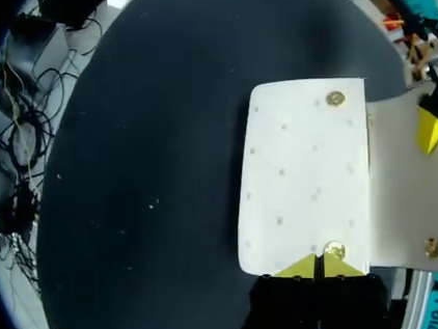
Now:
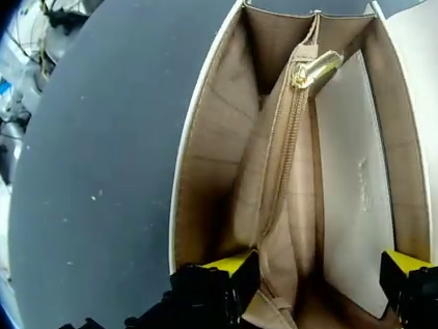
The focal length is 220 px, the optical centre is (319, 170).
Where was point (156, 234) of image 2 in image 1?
[209, 221]
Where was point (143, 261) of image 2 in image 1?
[201, 243]
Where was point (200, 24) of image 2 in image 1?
[212, 61]
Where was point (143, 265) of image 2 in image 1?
[201, 246]
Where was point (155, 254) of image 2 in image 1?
[209, 236]
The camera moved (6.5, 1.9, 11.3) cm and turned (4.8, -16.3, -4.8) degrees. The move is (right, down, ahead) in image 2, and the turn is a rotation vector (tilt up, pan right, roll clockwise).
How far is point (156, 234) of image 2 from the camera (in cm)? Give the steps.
In image 1: (209, 221)
Lens distortion: too large to triangulate
Estimated depth ≈ 13.2 cm
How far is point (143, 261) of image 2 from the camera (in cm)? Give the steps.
In image 1: (201, 243)
Lens distortion: too large to triangulate
Estimated depth ≈ 12.3 cm
